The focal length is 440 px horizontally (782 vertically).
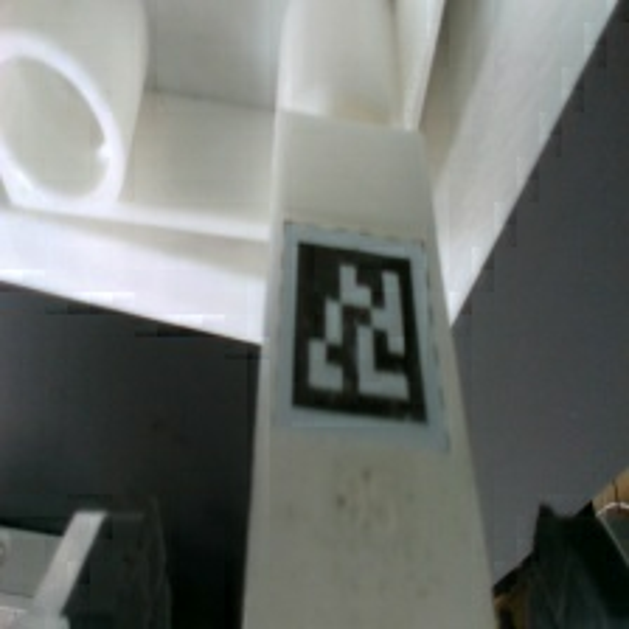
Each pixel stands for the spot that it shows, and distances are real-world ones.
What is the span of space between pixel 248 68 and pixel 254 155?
0.047ft

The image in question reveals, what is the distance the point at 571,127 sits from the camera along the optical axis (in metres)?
0.144

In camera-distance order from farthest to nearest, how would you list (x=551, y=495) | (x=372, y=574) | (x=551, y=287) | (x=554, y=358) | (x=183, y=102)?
(x=551, y=495), (x=554, y=358), (x=551, y=287), (x=183, y=102), (x=372, y=574)

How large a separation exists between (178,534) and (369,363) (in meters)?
0.291

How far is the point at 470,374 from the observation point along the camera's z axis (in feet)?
0.709

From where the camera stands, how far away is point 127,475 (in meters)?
0.279

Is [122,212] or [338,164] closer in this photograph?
[338,164]

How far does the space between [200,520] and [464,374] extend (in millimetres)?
194

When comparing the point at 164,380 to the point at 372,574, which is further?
the point at 164,380

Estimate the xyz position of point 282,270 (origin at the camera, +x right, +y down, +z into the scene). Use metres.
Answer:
(-0.007, -0.004, 0.081)

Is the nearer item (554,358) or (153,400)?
(554,358)

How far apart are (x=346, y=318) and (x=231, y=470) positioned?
0.689ft

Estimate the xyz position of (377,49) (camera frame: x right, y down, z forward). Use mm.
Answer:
(15, -37, 113)

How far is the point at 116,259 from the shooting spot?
130 mm

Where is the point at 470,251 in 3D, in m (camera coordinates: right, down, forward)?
(0.043, -0.009, 0.127)

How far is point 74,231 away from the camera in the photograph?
125mm

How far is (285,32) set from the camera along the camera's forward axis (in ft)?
0.402

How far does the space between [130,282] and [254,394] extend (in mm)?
101

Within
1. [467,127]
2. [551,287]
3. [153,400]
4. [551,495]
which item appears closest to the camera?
[467,127]

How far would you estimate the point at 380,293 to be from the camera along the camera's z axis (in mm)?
81

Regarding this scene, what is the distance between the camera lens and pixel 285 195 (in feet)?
0.290

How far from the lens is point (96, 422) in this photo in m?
0.244

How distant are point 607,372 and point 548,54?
0.511ft
